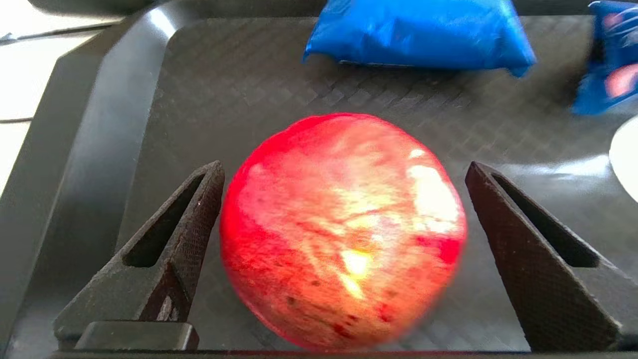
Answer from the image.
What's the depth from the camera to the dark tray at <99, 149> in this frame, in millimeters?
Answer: approx. 162 millimeters
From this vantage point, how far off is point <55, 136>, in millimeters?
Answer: approx. 153 millimeters
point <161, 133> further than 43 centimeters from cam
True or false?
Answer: false
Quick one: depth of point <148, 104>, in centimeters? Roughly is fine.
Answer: approx. 19 centimeters
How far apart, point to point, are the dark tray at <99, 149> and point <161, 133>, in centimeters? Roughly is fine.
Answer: approx. 3 centimeters
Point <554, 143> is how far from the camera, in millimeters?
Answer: approx. 168 millimeters
